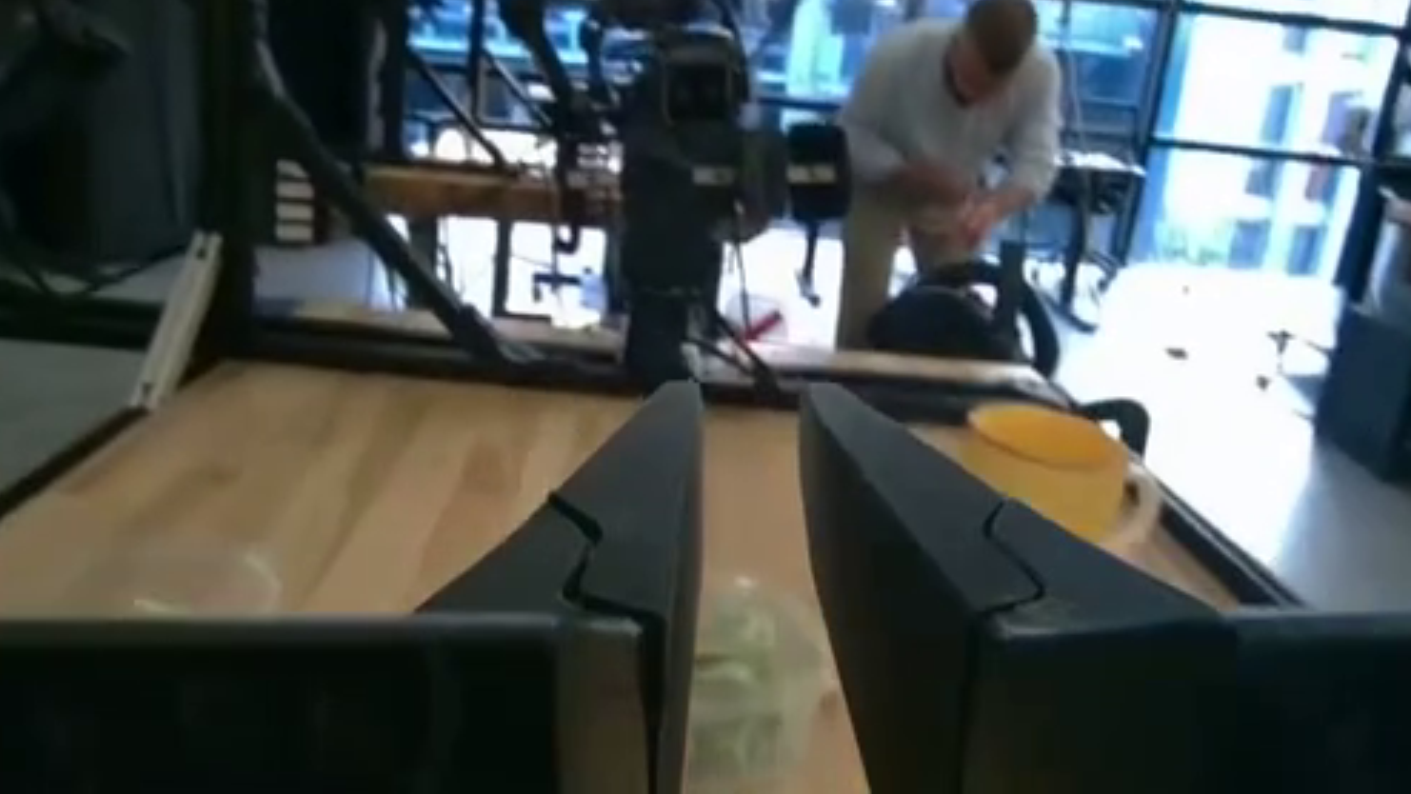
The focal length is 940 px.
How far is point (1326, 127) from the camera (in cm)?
451.2
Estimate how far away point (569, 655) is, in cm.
3.7
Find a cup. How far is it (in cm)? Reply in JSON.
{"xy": [1021, 455], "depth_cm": 49.1}
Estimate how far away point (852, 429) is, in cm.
9.2
